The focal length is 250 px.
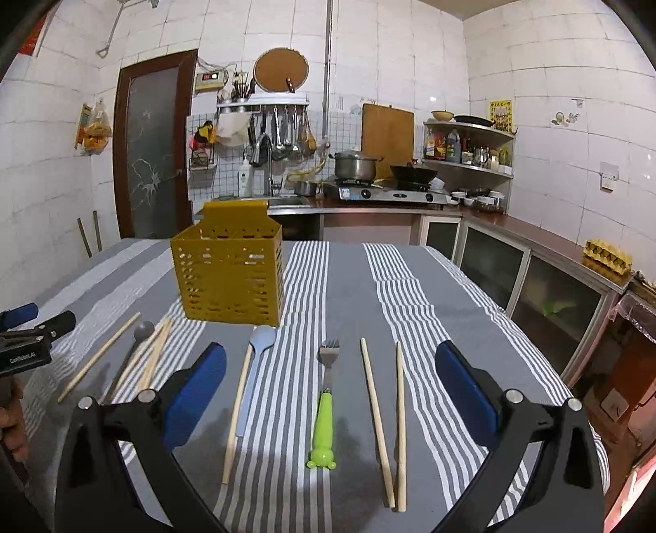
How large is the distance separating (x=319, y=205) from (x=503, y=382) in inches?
44.98

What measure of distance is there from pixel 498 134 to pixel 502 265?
1057 mm

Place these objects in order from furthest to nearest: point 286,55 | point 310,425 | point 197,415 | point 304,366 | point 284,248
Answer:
point 286,55, point 284,248, point 304,366, point 310,425, point 197,415

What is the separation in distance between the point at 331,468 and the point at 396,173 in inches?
63.15

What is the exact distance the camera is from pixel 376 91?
5.033ft

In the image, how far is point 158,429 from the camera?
2.01 inches

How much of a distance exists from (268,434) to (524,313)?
1387 millimetres

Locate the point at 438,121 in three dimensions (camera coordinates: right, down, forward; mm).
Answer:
(843, -1110, 1585)

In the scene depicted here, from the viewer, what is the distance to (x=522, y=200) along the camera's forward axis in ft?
4.687

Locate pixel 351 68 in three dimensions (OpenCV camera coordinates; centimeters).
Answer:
(16.6, -143.5, 142.2)

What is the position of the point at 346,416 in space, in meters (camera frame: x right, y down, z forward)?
(0.018, 0.147, 0.219)

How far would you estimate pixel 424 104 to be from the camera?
5.392 ft

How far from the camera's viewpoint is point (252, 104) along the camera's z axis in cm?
130.8

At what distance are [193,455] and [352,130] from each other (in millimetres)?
1875

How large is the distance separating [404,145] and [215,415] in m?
1.980

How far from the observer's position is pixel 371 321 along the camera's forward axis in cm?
37.1

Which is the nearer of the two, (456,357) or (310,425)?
(456,357)

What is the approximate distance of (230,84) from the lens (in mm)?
1271

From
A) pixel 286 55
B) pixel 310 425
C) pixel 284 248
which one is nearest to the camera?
pixel 310 425

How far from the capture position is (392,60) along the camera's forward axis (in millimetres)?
1446

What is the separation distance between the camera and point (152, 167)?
1375 mm

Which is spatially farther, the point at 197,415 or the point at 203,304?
the point at 203,304

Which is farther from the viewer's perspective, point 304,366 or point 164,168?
point 164,168
